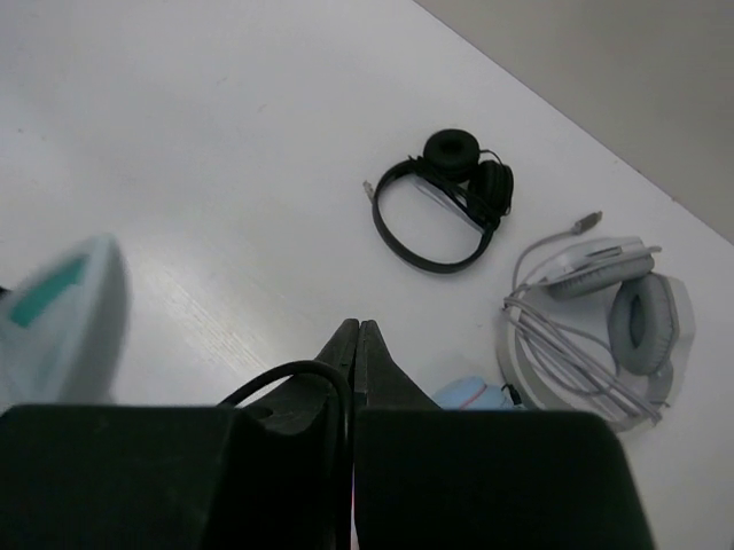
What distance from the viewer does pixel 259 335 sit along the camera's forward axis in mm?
462

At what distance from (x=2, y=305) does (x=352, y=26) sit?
0.641 metres

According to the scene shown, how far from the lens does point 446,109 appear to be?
2.032 feet

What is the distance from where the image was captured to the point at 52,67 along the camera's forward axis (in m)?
0.529

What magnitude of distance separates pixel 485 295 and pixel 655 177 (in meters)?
0.331

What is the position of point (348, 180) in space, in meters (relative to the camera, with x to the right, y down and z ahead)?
(-0.035, -0.111, 0.549)

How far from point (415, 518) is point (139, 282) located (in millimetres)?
496

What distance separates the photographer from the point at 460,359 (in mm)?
493

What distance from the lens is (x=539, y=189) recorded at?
1.965 ft

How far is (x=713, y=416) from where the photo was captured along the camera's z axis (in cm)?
52.6

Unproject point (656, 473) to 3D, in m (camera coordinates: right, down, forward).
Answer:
(0.306, 0.221, 0.487)

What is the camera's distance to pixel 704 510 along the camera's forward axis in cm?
48.3

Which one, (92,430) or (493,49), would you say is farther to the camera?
(493,49)

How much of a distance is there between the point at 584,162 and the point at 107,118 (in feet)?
2.026

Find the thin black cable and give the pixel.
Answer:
[287,367]

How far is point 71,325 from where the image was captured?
0.324 ft

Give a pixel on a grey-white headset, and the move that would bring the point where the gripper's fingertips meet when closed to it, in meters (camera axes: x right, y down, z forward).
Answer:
(642, 321), offset (0.295, 0.035, 0.336)

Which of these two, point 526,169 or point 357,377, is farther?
point 526,169

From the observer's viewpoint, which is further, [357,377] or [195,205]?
[195,205]
